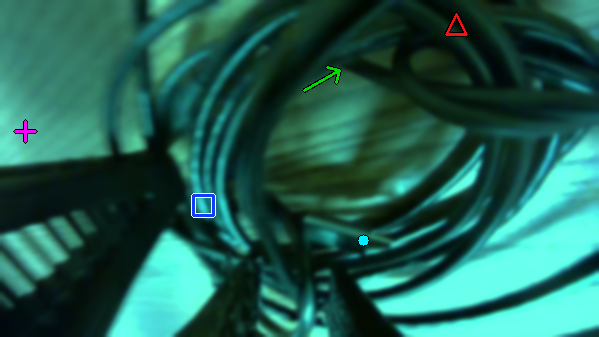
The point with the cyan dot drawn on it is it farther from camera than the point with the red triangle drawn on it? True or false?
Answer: true
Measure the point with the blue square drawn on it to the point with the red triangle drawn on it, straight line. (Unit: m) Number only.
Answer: 0.101
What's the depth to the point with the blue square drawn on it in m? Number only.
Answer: 0.120
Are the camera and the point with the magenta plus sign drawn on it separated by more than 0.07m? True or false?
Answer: true
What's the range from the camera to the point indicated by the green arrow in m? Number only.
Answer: 0.087
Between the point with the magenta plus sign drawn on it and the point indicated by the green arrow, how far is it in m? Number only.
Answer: 0.165
